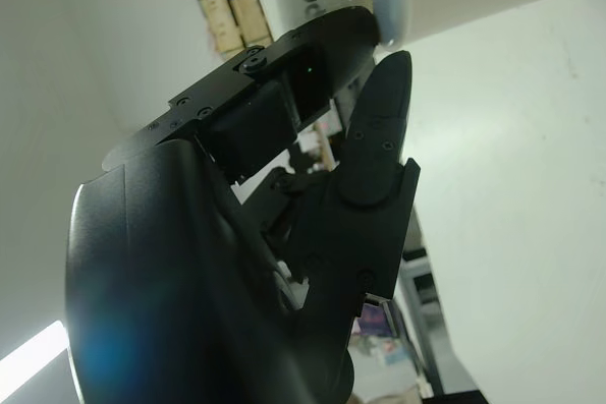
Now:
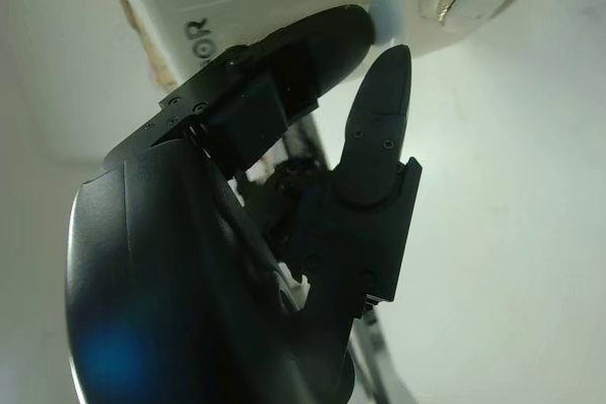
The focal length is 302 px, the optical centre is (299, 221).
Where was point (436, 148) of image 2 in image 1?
[577, 114]
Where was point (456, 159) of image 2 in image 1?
[603, 127]
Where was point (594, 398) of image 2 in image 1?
out of view
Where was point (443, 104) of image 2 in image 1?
[593, 64]
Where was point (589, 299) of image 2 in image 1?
out of view
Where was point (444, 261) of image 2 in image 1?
[568, 243]
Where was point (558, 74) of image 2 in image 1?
out of view
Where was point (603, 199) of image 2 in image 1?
out of view
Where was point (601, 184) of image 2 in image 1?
out of view
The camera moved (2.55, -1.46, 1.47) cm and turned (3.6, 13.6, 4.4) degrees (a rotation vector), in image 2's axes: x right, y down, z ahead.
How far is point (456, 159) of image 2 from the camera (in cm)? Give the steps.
In image 1: (603, 127)
Lens distortion: too large to triangulate
Depth ≈ 20.6 cm
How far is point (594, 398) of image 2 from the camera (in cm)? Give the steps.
In image 1: out of view, so can't triangulate
Depth ≈ 16.8 cm
